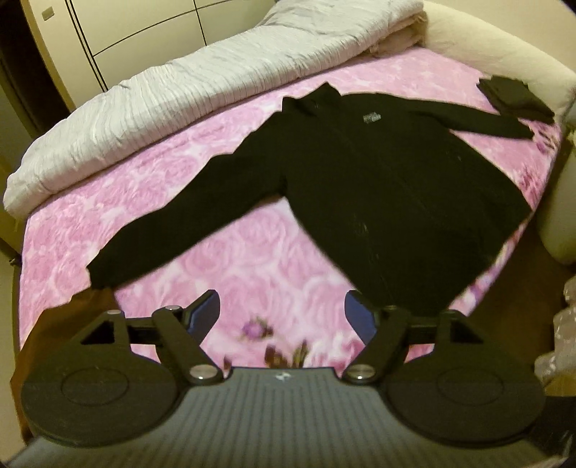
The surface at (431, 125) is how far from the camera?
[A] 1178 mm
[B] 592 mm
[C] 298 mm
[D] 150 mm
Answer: B
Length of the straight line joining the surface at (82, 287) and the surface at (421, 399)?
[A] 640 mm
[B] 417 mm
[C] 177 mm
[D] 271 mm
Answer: A
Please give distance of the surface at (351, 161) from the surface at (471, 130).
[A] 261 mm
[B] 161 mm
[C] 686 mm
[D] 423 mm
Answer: D
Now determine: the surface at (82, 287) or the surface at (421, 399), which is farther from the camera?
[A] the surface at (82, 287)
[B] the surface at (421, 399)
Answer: A
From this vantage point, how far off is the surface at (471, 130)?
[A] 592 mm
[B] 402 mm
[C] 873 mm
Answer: A
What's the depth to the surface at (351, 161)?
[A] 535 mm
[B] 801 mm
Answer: A
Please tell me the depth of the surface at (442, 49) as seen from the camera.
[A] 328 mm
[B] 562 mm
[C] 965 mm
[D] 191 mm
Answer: C
